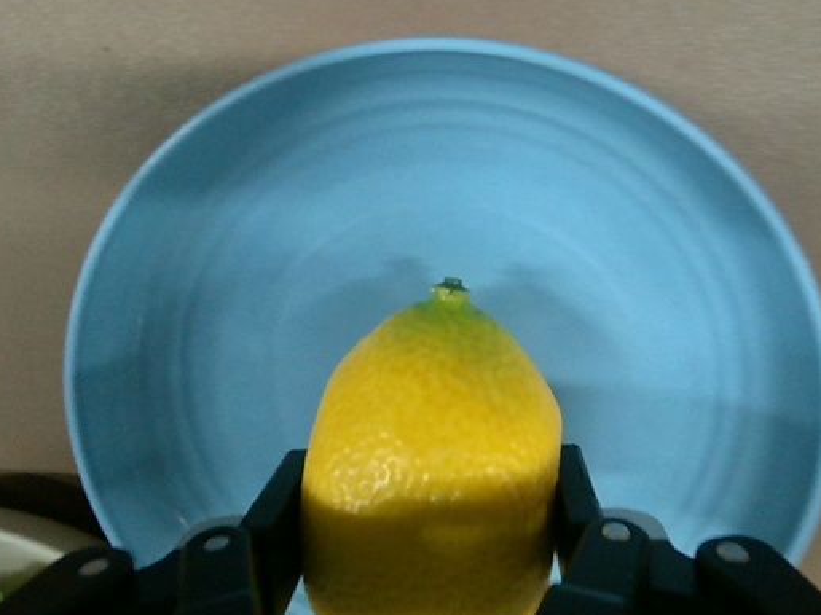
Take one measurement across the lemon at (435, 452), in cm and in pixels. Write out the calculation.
Physical size ≈ 5.4 cm
Edges: (306, 452), (560, 452)
Size in pixels = 560 - 306 = 254 px
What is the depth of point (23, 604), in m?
0.10
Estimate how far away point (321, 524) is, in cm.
12.1
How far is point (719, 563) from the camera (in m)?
0.10
